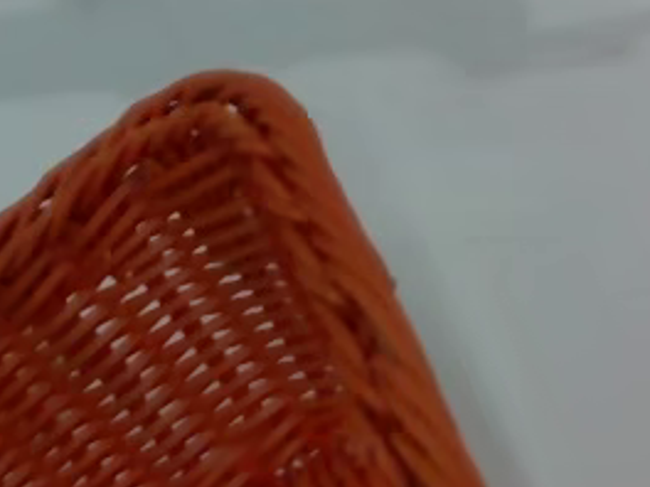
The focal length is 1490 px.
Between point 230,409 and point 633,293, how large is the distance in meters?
0.138

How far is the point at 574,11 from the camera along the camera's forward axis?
22.32 inches

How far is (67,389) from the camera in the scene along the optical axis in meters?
0.382

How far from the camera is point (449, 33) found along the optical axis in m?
0.562

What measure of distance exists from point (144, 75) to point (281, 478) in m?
0.215

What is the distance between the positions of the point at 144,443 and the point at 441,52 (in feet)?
0.729

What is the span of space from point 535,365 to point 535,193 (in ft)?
0.247

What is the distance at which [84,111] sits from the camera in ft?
1.780

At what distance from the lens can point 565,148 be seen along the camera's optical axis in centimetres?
51.0

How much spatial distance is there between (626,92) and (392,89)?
80mm

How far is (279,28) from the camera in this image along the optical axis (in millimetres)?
572

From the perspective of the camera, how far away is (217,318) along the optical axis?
38.2cm

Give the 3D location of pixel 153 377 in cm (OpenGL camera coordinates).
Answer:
(-4.4, -3.5, -38.6)

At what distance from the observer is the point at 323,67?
552 millimetres

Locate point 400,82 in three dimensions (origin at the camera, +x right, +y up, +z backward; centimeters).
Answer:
(2.7, 5.8, -54.2)

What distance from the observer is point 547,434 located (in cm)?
42.3

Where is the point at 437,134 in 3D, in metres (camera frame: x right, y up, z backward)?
(0.038, 0.038, -0.520)
